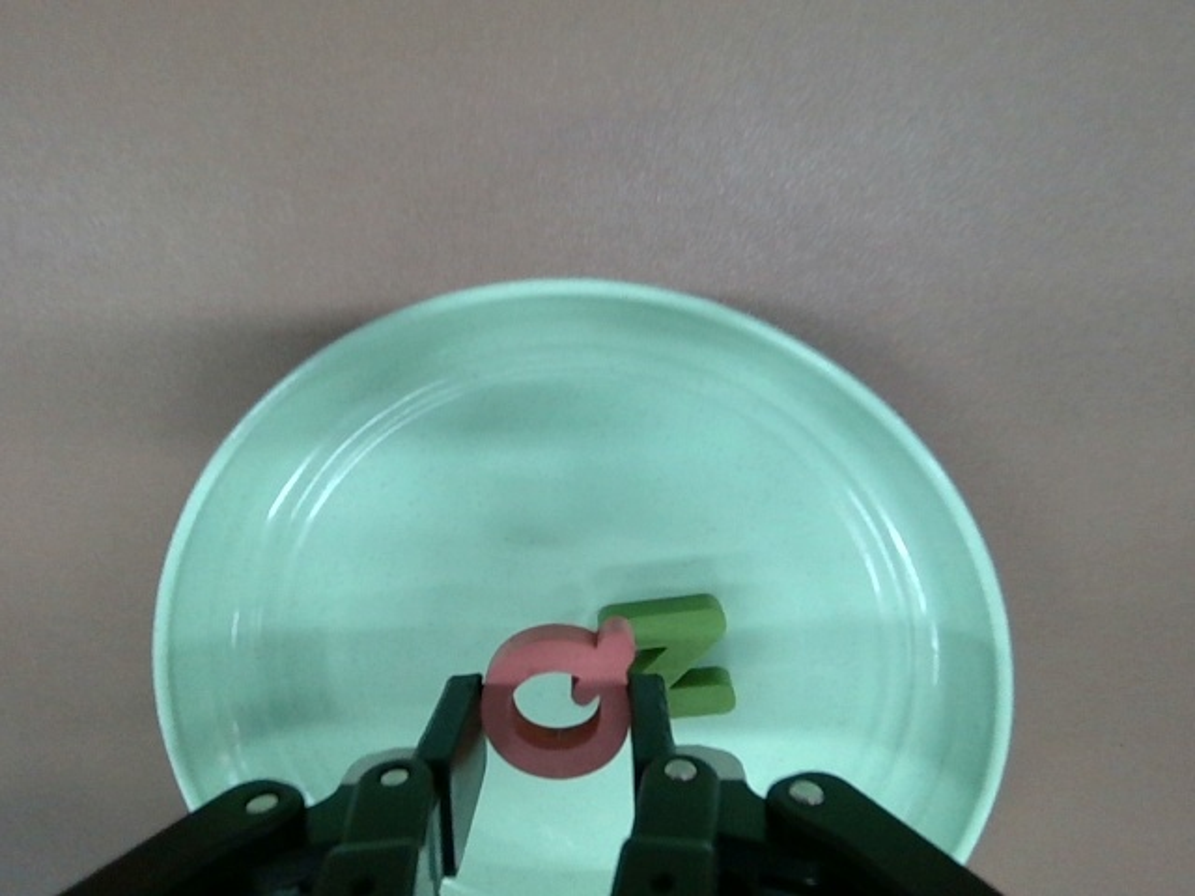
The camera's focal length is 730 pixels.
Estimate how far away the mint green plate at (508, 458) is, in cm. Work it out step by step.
True size ≈ 17.8 cm
Opposite edges: (177, 527), (996, 584)
Size in the image = √((996 - 177)² + (584 - 527)²) = 821 px
Distance = focal length · true size / size in the image = 730 · 17.8 / 821 = 15.8 cm
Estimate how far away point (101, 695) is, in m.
0.202
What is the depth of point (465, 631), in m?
0.186
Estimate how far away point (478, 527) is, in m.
0.179
